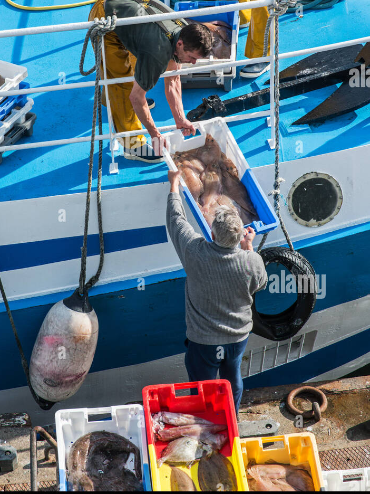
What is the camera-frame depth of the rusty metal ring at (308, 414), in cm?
519.9
